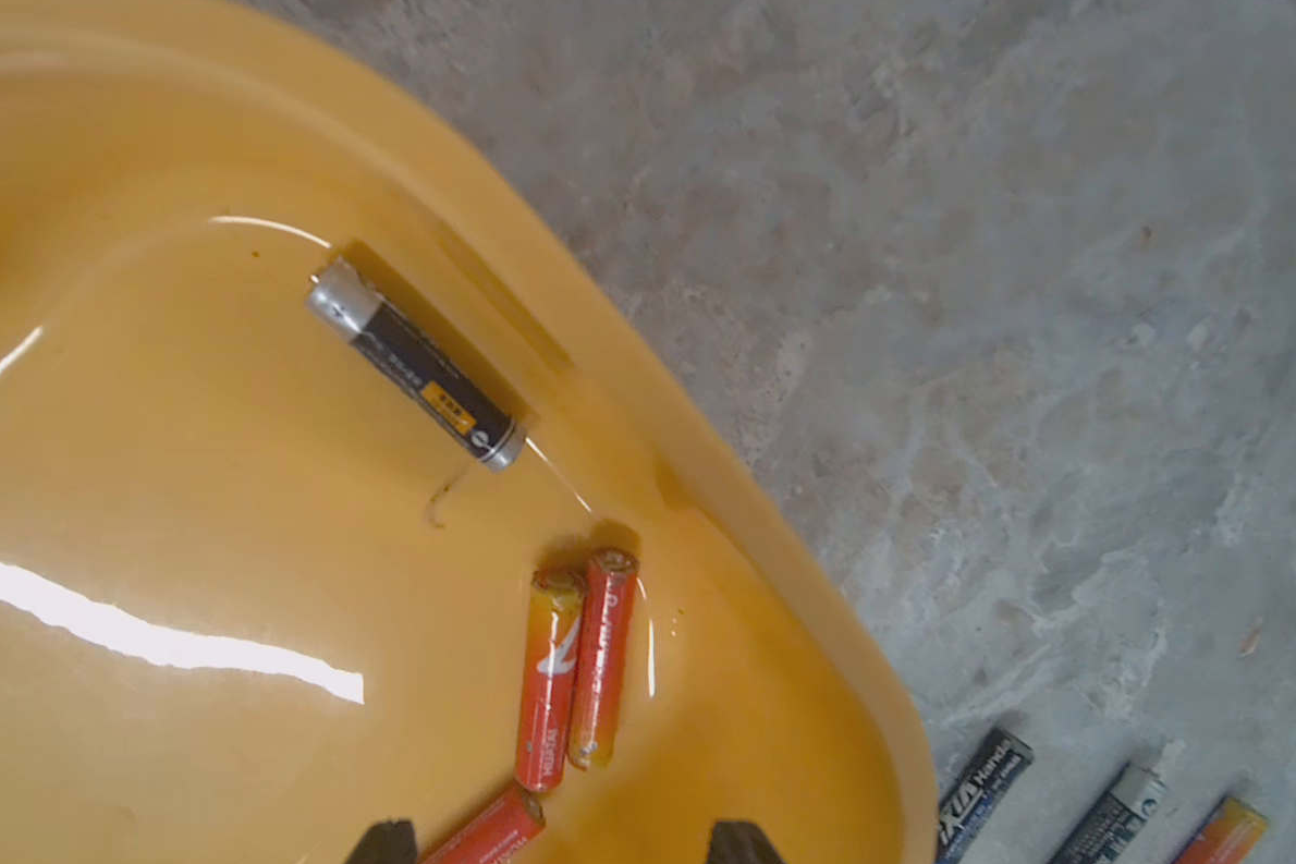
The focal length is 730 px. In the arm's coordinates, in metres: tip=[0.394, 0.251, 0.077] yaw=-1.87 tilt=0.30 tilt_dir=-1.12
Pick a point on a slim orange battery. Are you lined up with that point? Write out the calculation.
Slim orange battery: at (609, 575)
Where the gripper would land: (501, 620)
Offset right in the image ≈ 0.021 m
Offset up in the image ≈ 0.011 m
Image right, in the arm's axes = (cos(yaw), sin(yaw)) = (cos(-1.87), sin(-1.87)) = (-0.295, -0.956)
Image up, in the arm's axes = (-sin(yaw), cos(yaw)) = (0.956, -0.295)
Move = offset right * image right + offset up * image up = 0.021 * (-0.295, -0.956) + 0.011 * (0.956, -0.295) = (0.004, -0.023) m
New position = tip + move = (0.394, 0.251) + (0.004, -0.023) = (0.398, 0.228) m
Distance to move = sqrt(0.004^2 + (-0.023)^2) = 0.023 m
Lined up (within 0.02 m)? 0.023 >= 0.02, so no
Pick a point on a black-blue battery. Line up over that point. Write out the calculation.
Black-blue battery: at (1001, 757)
Where the gripper would land: (501, 620)
Offset right in the image ≈ 0.130 m
Offset up in the image ≈ -0.049 m
Image right, in the arm's axes = (cos(yaw), sin(yaw)) = (cos(-1.87), sin(-1.87)) = (-0.295, -0.956)
Image up, in the arm's axes = (-sin(yaw), cos(yaw)) = (0.956, -0.295)
Move = offset right * image right + offset up * image up = 0.130 * (-0.295, -0.956) + (-0.049) * (0.956, -0.295) = (-0.085, -0.110) m
New position = tip + move = (0.394, 0.251) + (-0.085, -0.110) = (0.309, 0.141) m
Distance to move = sqrt((-0.085)^2 + (-0.110)^2) = 0.139 m
Lined up before moving (within 0.02 m)? 0.139 >= 0.02, so no
